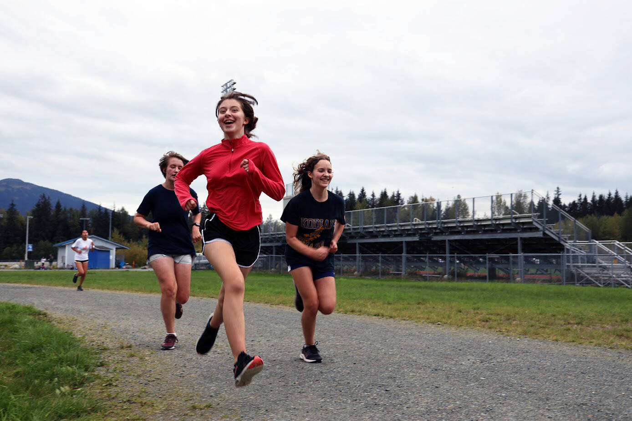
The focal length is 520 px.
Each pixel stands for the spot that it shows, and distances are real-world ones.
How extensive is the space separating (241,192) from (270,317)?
5.24 metres

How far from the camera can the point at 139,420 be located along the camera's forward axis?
10.9ft

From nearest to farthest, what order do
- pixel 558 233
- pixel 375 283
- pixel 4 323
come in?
pixel 4 323 → pixel 375 283 → pixel 558 233

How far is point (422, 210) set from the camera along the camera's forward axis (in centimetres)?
3431

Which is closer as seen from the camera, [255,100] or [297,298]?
[255,100]

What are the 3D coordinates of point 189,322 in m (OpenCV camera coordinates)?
(-2.00, 1.76, 8.24)

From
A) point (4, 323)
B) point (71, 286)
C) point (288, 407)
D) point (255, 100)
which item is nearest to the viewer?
point (288, 407)

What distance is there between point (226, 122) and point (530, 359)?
385 cm

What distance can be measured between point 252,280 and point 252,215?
73.6ft

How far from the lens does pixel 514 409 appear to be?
11.7ft

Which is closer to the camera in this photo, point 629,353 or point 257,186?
point 257,186

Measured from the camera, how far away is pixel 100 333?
6793mm

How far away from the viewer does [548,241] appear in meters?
29.5

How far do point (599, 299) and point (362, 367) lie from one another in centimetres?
1195

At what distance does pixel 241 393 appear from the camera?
157 inches

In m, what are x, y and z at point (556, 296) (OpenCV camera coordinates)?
(7.06, 2.52, 15.33)

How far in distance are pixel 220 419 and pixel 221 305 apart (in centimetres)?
118

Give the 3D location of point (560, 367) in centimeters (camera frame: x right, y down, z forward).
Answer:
(233, 150, 498)

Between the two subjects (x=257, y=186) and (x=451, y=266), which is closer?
(x=257, y=186)

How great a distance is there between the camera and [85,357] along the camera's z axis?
4801mm

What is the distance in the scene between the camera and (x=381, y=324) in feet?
27.3

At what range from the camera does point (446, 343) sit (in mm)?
6367

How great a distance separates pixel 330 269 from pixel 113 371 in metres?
2.23
